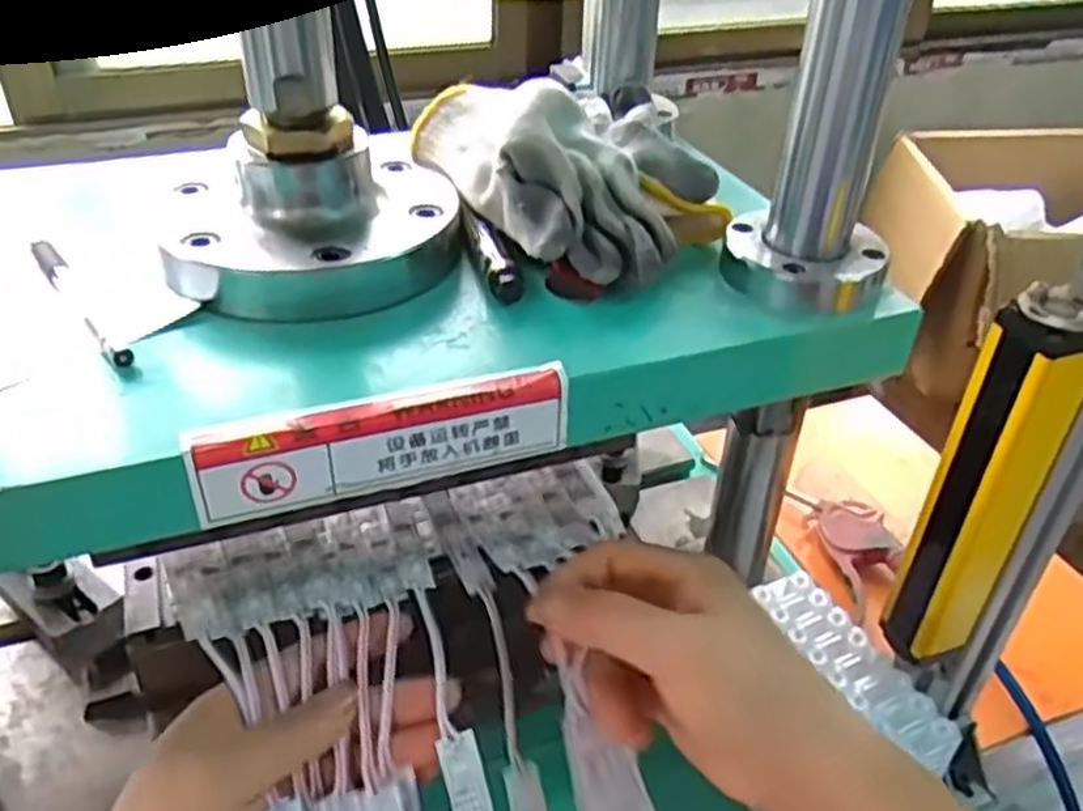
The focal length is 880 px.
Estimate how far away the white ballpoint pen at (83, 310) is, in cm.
39.1
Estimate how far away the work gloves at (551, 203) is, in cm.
45.9
